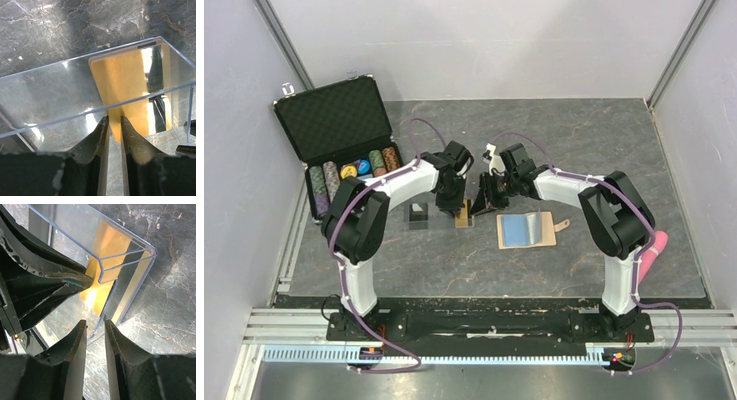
Input: Based on this photo, what's the distance between the gold card located at column 125, row 81 and the sleeve located at column 43, row 90?
Output: 6.4 centimetres
Input: the camera and the sleeve located at column 43, row 90 more than 23 centimetres apart? Return a boolean.
Output: false
Input: Distance of the gold card located at column 125, row 81 from the lens?
Output: 13.3 centimetres
Input: Give me the range from the camera to pixel column 73, row 40.
Output: 12.2 centimetres
Input: How much deeper does pixel column 12, row 103 sit in the image than pixel column 97, row 57?
Output: 2.3 centimetres
Input: Report the depth value at pixel column 28, row 20.
Output: 11.4 centimetres
Input: How much is the distance from pixel column 28, row 20 to pixel column 55, row 116?
Output: 8.0 centimetres
Input: What's the distance to pixel column 44, row 130 from the camera position?
Output: 17.1 centimetres
